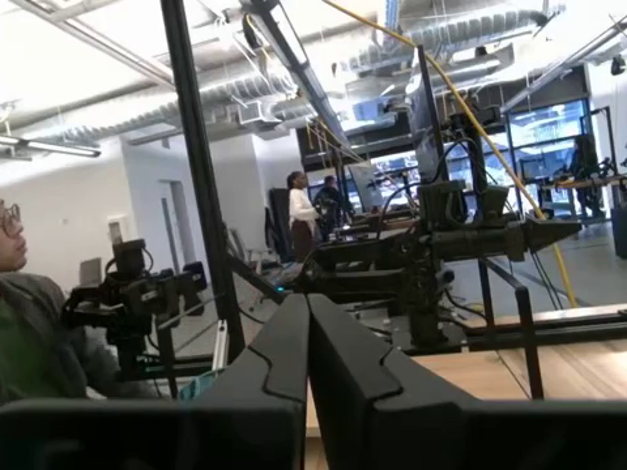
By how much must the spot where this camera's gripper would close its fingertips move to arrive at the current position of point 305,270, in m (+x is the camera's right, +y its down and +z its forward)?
(-0.019, 0.056, 0.782)

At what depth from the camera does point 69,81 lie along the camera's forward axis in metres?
3.879

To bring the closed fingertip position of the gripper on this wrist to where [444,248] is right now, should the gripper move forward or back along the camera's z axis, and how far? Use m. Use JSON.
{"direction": "forward", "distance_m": 0.608}

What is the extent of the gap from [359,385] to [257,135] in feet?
17.283

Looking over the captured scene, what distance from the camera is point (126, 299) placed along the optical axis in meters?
0.744

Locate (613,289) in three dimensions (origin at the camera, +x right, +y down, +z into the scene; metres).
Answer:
(2.200, 0.402, 3.338)

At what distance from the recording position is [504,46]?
15.951 feet

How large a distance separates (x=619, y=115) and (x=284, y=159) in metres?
3.630

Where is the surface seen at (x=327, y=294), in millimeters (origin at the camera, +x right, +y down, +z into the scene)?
(26, 122, 873)

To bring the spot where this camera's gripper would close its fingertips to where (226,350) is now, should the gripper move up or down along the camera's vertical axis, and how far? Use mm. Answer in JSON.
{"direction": "down", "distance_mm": 194}

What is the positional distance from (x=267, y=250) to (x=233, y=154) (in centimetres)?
122.4

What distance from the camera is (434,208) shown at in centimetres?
72.7

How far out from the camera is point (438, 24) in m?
4.063

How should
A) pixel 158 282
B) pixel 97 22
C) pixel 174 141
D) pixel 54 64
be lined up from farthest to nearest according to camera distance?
pixel 174 141, pixel 54 64, pixel 97 22, pixel 158 282

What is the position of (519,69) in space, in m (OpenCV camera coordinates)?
(2.327, -1.881, 5.066)

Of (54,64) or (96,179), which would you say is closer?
(54,64)

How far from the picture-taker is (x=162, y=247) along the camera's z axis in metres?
5.149

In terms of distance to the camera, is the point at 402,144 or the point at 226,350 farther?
the point at 402,144

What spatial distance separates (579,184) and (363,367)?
571.3 cm

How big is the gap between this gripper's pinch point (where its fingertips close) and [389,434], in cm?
5.4

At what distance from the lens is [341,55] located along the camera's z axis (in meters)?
4.198

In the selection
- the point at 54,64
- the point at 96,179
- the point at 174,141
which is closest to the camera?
the point at 54,64

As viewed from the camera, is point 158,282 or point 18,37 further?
point 18,37

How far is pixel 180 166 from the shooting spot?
5.340 m

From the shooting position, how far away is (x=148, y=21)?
3.216m

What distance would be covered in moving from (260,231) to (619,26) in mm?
4152

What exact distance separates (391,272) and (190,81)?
0.523 m
